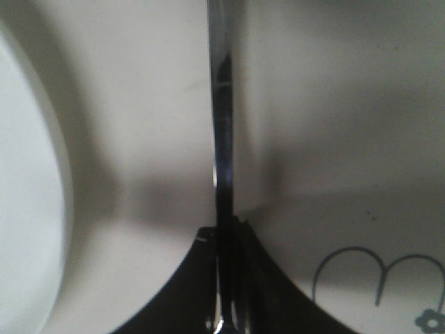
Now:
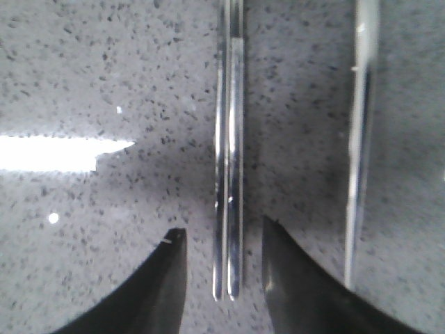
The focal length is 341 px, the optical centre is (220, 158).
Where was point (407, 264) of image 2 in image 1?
out of view
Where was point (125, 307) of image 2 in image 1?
on the gripper
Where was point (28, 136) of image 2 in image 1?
out of view
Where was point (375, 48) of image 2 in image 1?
out of view
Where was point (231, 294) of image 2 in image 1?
out of view
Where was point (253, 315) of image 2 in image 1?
out of view
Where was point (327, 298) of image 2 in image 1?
on the gripper
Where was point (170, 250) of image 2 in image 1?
on the gripper
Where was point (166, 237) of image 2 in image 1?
on the gripper
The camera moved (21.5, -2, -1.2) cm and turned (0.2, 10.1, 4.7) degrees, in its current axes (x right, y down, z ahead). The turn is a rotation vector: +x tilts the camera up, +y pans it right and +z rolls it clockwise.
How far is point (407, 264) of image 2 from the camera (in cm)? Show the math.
Same point in image 1: out of view, so can't triangulate
Depth by eye: about 16.8 cm
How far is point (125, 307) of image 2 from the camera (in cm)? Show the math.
Same point in image 1: it moves with the camera, so can't triangulate
Depth by eye: about 7.0 cm
